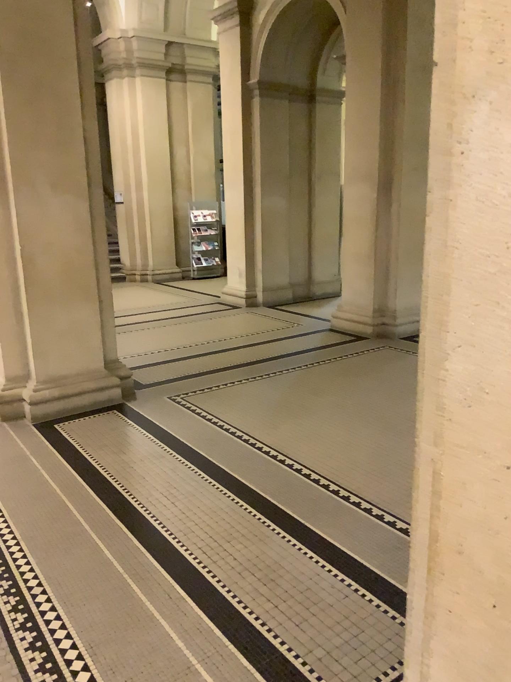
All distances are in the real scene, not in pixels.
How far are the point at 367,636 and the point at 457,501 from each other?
1.31 m

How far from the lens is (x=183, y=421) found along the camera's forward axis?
13.8 ft

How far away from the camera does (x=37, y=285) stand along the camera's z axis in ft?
13.8

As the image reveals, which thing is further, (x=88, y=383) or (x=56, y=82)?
(x=88, y=383)

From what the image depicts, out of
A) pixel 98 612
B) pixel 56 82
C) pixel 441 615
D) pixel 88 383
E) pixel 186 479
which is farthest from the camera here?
pixel 88 383

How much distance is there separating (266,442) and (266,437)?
3.6 inches

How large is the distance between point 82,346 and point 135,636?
9.04 ft

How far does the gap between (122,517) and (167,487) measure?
14.5 inches

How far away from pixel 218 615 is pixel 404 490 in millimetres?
1365

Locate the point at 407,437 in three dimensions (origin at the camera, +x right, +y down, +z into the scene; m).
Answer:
(1.04, 0.70, 3.86)

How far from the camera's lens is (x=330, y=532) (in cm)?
275

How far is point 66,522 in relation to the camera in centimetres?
288

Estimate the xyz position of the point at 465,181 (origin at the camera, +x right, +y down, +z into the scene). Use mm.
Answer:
(354, -255, 948)

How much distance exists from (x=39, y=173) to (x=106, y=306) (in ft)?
3.85

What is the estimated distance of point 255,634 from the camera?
6.94ft

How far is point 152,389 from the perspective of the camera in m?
4.86

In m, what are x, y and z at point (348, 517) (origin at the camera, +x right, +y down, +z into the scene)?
(0.48, 0.93, 2.88)

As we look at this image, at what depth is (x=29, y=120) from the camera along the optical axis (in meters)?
3.94

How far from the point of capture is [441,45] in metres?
1.05

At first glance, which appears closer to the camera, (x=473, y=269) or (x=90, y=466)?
(x=473, y=269)

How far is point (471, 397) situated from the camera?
100 cm

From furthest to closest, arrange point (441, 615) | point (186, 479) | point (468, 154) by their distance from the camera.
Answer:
point (186, 479)
point (441, 615)
point (468, 154)

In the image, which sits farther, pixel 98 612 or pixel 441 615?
pixel 98 612
